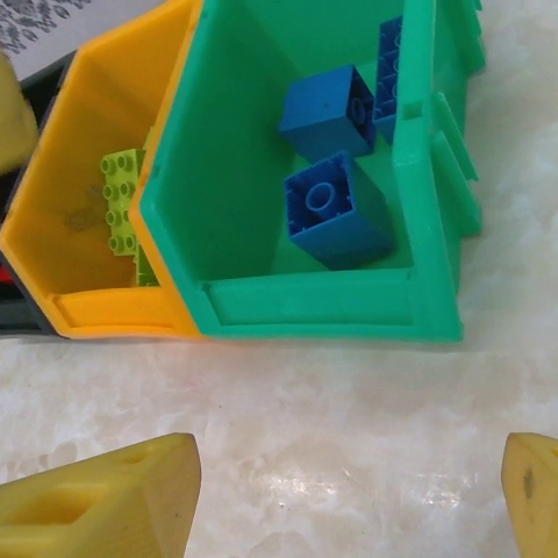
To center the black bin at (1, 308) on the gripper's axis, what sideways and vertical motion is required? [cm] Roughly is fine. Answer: Move the gripper 23 cm left and 7 cm down.
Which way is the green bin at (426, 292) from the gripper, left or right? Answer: right
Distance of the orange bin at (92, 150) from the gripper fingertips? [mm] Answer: The orange bin at (92, 150) is 279 mm away.
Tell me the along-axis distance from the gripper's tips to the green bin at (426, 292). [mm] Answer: Approximately 65 mm.
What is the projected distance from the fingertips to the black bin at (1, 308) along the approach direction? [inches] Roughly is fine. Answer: 8 in more.
